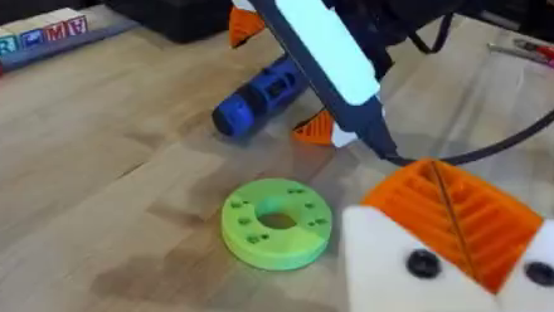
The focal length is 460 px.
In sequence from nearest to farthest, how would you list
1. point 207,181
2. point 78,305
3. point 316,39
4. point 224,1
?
point 316,39 < point 78,305 < point 207,181 < point 224,1

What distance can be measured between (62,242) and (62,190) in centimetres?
5.9

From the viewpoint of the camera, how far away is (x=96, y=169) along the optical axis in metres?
0.424

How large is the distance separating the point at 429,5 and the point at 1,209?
36.9 centimetres

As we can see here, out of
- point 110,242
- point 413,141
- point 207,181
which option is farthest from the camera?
point 413,141

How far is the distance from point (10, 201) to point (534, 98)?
644 millimetres

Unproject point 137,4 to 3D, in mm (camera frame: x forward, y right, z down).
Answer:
(653, -191, -210)

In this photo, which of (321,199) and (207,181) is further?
(207,181)

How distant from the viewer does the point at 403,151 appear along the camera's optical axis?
493 millimetres

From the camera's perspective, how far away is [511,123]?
568mm

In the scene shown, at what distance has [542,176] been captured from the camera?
0.481 metres

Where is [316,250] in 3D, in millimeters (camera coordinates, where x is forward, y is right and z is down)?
(348, 31, 72)

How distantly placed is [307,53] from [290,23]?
0.021 meters

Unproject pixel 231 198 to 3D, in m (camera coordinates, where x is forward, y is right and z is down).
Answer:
(0.380, -0.037, 0.034)

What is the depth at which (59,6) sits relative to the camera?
2843 mm

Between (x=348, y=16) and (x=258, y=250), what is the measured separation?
0.202 meters

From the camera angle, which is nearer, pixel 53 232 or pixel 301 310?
pixel 301 310

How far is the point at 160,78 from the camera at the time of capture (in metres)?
0.562

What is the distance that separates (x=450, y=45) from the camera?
760 mm

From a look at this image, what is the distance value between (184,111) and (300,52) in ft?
0.845

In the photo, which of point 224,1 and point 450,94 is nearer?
point 450,94

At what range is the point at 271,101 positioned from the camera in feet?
1.584

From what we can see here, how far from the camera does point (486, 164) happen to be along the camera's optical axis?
1.605 ft
